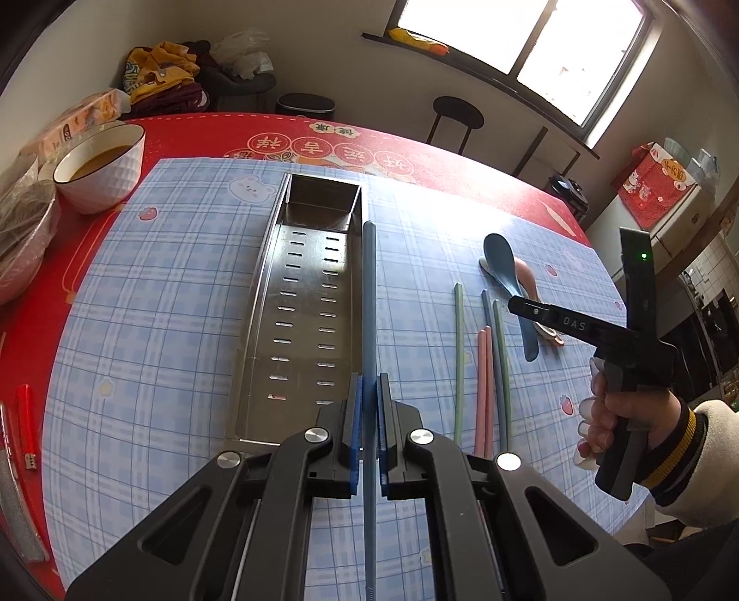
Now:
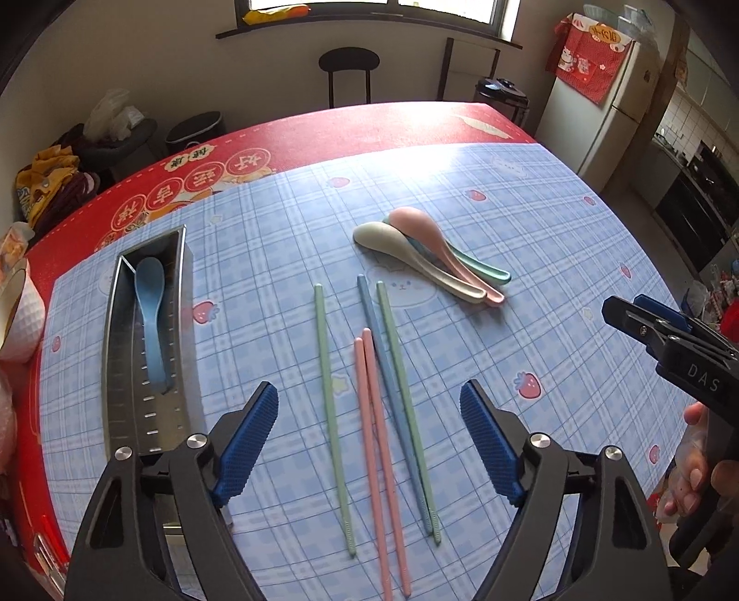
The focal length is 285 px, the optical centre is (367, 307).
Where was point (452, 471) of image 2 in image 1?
[522, 443]
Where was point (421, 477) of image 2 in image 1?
[507, 440]
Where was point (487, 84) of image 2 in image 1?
[560, 181]
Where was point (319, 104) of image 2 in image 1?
[416, 138]
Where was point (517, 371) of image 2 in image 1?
[562, 393]
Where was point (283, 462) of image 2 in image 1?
[418, 402]
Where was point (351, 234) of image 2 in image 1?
[478, 260]
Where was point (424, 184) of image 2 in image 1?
[521, 247]
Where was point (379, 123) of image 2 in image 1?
[492, 185]
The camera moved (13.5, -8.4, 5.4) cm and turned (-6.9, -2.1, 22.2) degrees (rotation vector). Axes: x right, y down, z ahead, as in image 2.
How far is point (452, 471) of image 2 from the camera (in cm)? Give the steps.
Match in image 1: (522, 443)
Lens distortion: too large to triangulate
Depth: about 18.2 cm
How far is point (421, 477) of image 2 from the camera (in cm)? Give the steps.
Match in image 1: (507, 440)
Lens distortion: too large to triangulate
Depth: about 17.8 cm
